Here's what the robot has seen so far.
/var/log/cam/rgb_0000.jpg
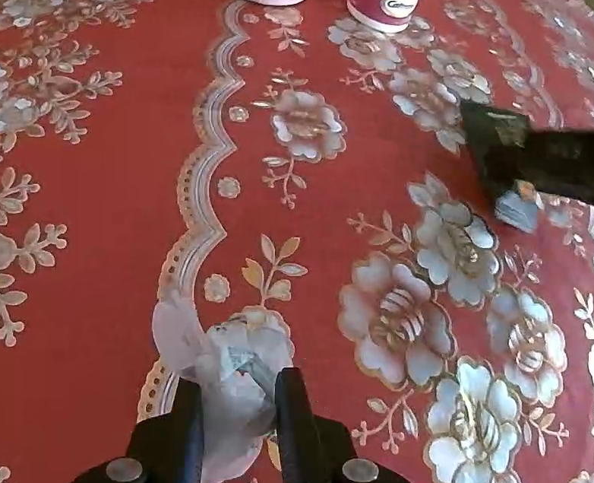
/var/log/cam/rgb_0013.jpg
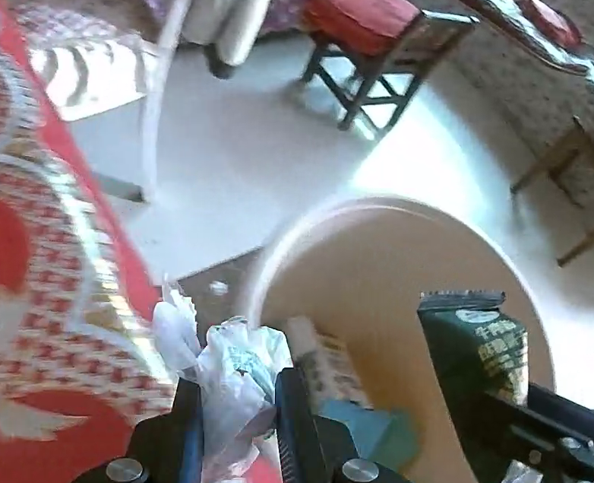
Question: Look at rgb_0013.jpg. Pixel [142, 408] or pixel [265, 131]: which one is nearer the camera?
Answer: Should be pixel [142, 408].

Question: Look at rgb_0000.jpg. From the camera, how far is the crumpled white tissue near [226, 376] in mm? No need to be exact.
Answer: The depth is 115 mm.

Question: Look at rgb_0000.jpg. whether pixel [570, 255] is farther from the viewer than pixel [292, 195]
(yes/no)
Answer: yes

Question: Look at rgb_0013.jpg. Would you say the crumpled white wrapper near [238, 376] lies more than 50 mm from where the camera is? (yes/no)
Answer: yes

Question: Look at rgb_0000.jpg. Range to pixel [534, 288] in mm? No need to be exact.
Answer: Approximately 231 mm.

